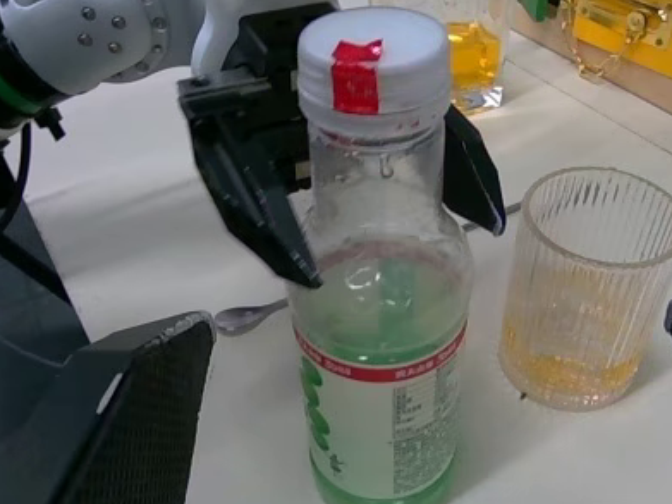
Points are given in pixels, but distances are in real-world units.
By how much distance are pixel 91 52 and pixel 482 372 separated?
22.9 cm

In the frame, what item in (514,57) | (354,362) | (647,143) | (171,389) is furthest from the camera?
(514,57)

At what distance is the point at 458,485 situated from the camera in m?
0.284

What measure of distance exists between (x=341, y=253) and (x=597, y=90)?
41.4 centimetres

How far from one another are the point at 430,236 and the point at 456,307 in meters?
0.025

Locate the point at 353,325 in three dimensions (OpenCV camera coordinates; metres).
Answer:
(0.005, 0.022, 0.205)

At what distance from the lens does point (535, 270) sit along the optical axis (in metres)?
0.278

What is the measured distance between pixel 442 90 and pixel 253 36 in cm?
8.6

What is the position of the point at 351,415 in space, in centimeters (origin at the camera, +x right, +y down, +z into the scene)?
(0.5, 5.6, 23.0)

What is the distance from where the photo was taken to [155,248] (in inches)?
16.20

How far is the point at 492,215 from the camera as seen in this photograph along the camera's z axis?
0.227 m

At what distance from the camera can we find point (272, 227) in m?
0.192

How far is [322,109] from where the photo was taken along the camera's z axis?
16.9 cm

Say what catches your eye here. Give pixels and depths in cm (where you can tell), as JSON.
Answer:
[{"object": "ribbed white plastic cap", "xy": [373, 64], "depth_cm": 15.8}, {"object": "juice bottle", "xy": [380, 372], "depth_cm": 21.2}, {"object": "glass", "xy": [590, 288]}]

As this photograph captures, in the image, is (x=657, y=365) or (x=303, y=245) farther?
(x=657, y=365)

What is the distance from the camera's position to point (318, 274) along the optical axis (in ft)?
0.633

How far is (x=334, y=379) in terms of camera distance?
0.725ft

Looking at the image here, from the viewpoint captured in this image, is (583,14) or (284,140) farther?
(583,14)
